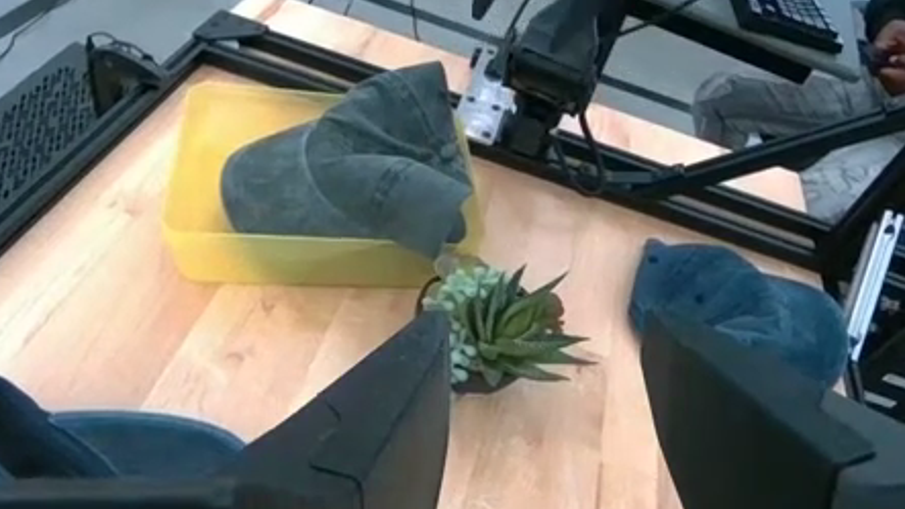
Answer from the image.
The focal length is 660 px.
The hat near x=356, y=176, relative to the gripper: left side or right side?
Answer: left
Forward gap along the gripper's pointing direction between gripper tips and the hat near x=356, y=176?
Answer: 0.393 m
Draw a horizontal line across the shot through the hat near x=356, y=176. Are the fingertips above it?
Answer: no
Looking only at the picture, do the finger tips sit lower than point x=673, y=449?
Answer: no
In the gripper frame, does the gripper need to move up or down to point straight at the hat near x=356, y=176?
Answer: down
